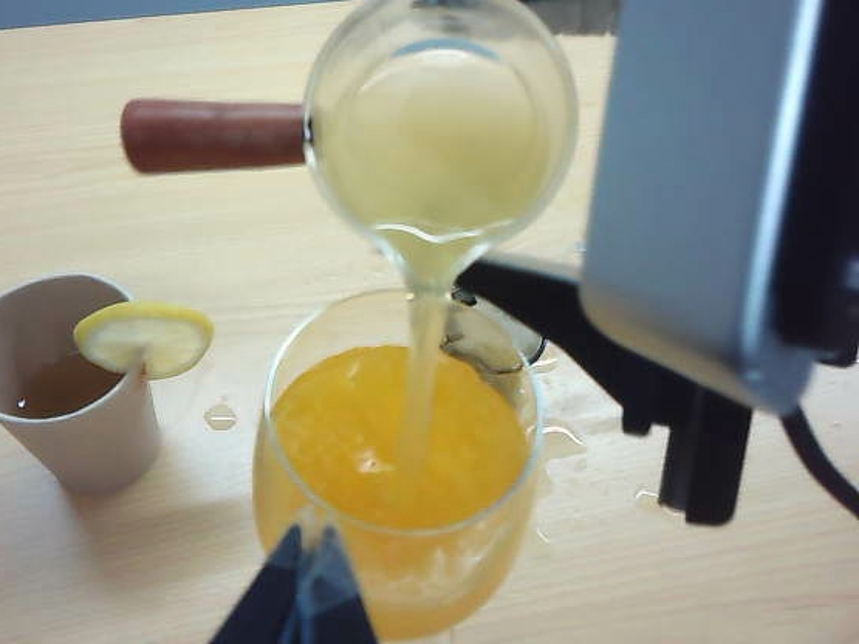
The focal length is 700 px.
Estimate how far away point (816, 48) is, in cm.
7.0
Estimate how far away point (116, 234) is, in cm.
46.2
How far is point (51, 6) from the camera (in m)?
0.613
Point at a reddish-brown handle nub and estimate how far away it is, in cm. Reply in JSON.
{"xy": [169, 133], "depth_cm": 16.9}
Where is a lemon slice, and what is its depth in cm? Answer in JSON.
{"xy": [166, 335], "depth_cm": 28.7}
